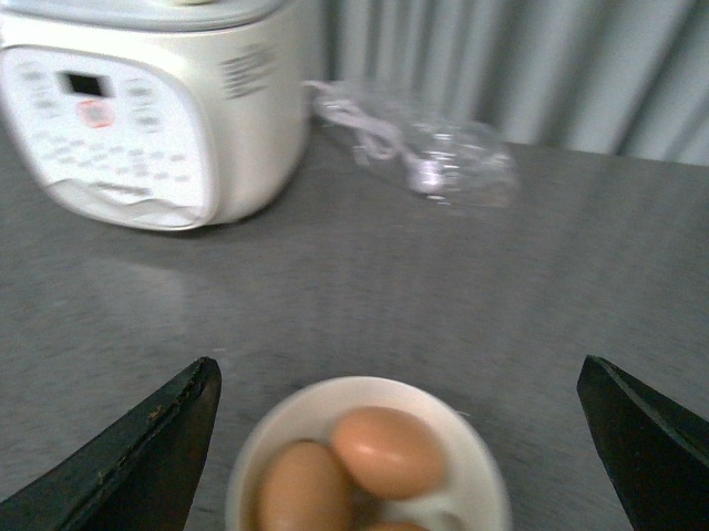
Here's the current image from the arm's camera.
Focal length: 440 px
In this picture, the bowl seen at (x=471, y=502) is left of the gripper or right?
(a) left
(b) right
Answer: b
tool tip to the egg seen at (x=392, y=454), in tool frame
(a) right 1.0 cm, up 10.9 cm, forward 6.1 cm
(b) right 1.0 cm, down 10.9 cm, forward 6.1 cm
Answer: b
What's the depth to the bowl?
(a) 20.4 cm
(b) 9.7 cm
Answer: a
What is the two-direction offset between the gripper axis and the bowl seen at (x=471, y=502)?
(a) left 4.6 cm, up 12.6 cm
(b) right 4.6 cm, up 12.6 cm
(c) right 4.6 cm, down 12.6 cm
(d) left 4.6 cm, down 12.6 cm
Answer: c
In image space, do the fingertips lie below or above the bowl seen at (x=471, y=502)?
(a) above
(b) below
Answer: a
